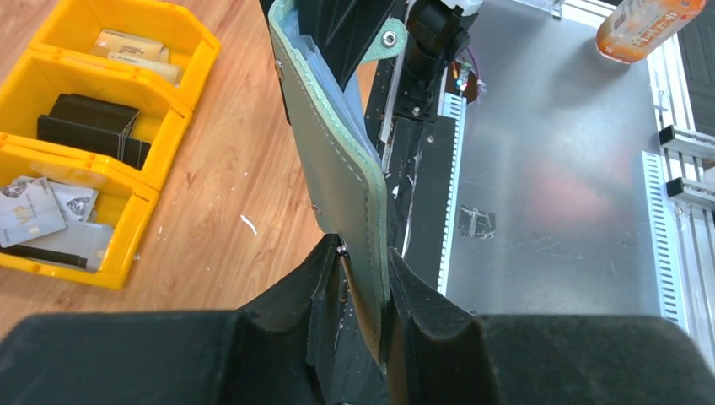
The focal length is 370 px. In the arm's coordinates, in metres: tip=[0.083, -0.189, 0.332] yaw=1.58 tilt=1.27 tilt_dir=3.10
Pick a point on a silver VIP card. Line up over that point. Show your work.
Silver VIP card: pixel (30, 214)
Spot straight below the gripper: (321, 321)
Error right in the image ≈ -0.324 m
Error up in the image ≈ 0.095 m
Image right, in the arm's axes = (cos(yaw), sin(yaw)) = (cos(1.58), sin(1.58)) = (-0.009, 1.000)
Image up, in the arm's axes = (-sin(yaw), cos(yaw)) = (-1.000, -0.009)
Move = error right × image right + error up × image up = -0.324 × (-0.009, 1.000) + 0.095 × (-1.000, -0.009) = (-0.092, -0.325) m
Target = tip + move = (0.083, -0.189) + (-0.092, -0.325) = (-0.009, -0.514) m
Distance to move = √((-0.092)² + (-0.325)²) = 0.338 m
Already lined up (within 0.02 m)? 0.338 ≥ 0.02, so no
